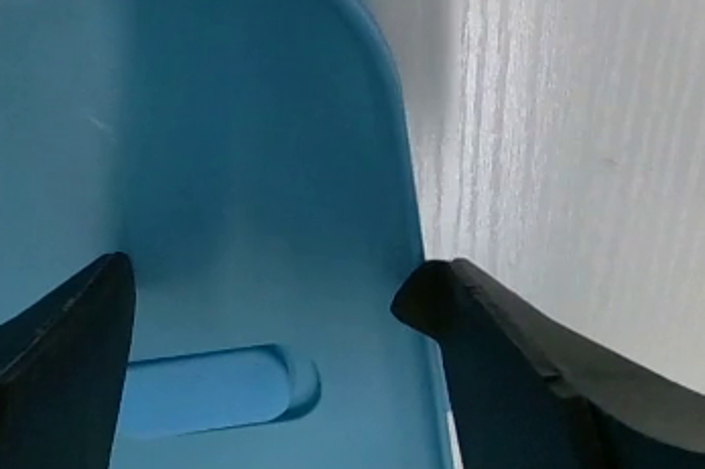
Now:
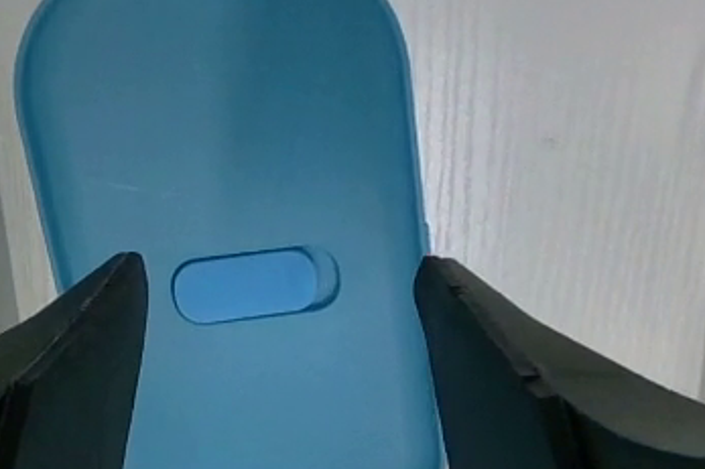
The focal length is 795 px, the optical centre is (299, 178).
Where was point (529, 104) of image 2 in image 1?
[581, 112]
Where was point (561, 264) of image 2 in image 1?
[620, 310]
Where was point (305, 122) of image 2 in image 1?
[257, 193]
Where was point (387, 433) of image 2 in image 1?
out of view
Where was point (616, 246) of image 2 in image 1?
[693, 286]
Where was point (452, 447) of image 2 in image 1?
on the gripper
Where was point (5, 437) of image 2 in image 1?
on the gripper
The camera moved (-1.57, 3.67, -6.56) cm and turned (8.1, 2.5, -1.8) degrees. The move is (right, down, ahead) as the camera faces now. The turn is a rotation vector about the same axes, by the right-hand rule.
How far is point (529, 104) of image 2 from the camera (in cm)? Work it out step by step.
In image 1: (581, 112)
Lens distortion: small
Corrected for the turn = (581, 112) rotated by (-8.1, -2.5, 1.8) degrees = (542, 233)
Parallax in y = 233 - 104 = 129 px
Pixels from centre = 233 - 178 = 55 px
Depth = (focal length · move down - pixels from centre · move ahead) / parallax = (795 · 3.67 - 55 · (-6.56)) / 129 = (2917.65 - (-360.8)) / 129 = 3278.45 / 129 = 25.4 cm
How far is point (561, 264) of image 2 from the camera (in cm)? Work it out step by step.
In image 1: (620, 310)
Lens distortion: small
Corrected for the turn = (620, 310) rotated by (-8.1, -2.5, 1.8) degrees = (585, 436)
Parallax in y = 436 - 264 = 172 px
Pixels from centre = 436 - 178 = 258 px
Depth = (focal length · move down - pixels from centre · move ahead) / parallax = (795 · 3.67 - 258 · (-6.56)) / 172 = (2917.65 - (-1692.48)) / 172 = 4610.13 / 172 = 26.8 cm
